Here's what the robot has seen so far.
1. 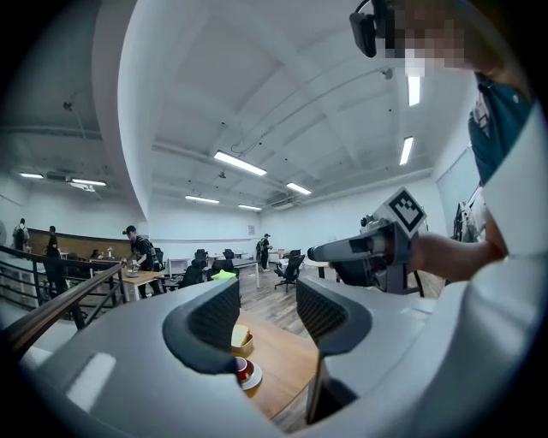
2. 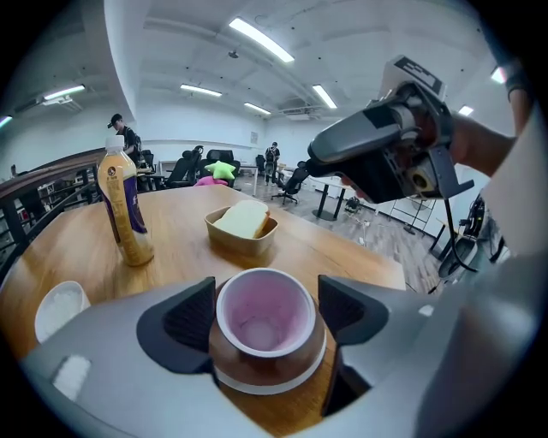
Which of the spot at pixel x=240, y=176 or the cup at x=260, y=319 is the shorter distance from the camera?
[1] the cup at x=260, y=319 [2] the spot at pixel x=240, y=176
[1] the cup at x=260, y=319
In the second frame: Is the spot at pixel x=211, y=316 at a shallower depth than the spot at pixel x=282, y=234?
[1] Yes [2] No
[1] Yes
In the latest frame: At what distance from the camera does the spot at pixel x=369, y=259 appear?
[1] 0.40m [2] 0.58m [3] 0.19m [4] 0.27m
[4] 0.27m
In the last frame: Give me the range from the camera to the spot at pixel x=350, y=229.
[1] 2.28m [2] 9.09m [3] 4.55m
[1] 2.28m
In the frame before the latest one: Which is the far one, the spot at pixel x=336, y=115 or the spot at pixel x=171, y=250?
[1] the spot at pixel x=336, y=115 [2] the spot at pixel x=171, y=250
[2] the spot at pixel x=171, y=250
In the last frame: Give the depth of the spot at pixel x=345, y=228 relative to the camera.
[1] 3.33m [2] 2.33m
[2] 2.33m
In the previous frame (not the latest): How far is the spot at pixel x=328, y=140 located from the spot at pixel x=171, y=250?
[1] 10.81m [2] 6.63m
[2] 6.63m
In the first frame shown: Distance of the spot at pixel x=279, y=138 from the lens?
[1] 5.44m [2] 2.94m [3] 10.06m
[2] 2.94m
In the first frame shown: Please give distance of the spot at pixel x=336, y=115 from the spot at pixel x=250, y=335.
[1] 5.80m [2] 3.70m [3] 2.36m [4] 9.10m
[2] 3.70m
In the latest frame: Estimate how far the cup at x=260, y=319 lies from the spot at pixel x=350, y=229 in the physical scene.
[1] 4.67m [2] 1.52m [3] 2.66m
[3] 2.66m
